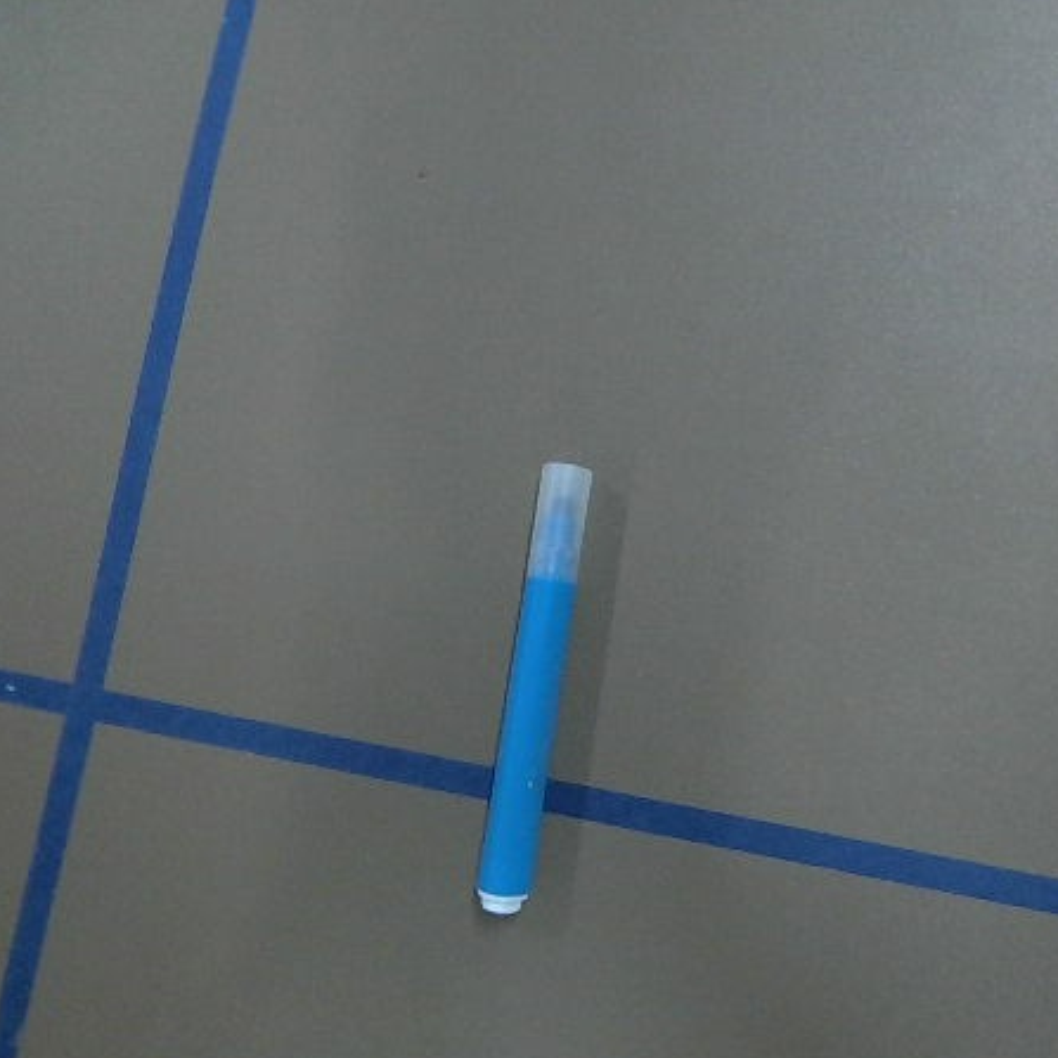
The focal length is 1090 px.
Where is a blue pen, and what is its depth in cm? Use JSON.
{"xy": [512, 834], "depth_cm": 31.8}
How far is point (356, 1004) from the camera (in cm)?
32.8
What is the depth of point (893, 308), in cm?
34.2
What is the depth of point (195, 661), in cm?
34.4
